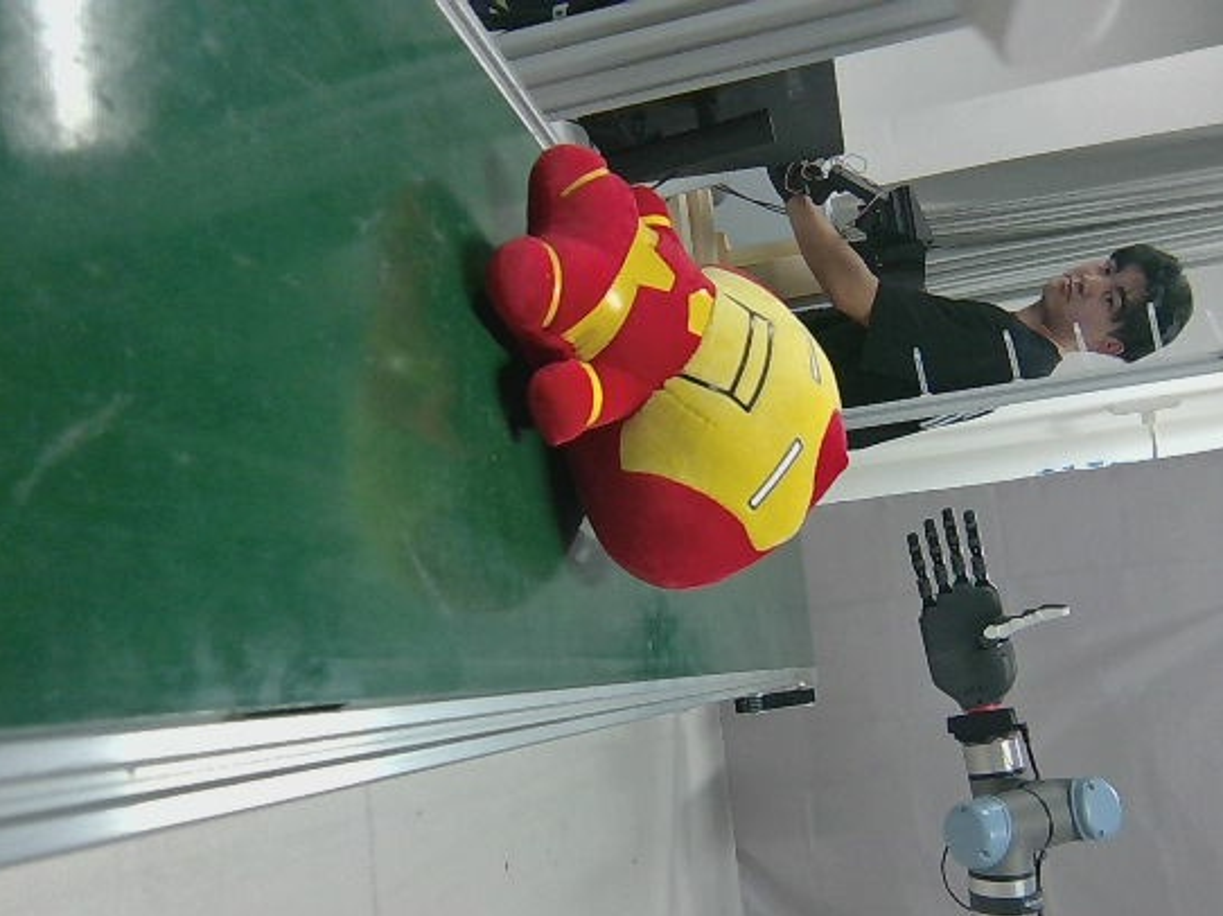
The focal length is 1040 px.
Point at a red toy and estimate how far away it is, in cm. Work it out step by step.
Position in the image: (682, 389)
Edge pixels: (548, 150), (768, 551)
Size in the image = √((768 - 548)² + (551 - 150)²) = 457 px
Real size ≈ 19.5 cm
Depth = focal length · real size / size in the image = 1040 · 19.5 / 457 = 44.4 cm
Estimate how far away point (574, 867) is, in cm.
98.3
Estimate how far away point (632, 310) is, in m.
0.41
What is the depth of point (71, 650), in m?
0.17
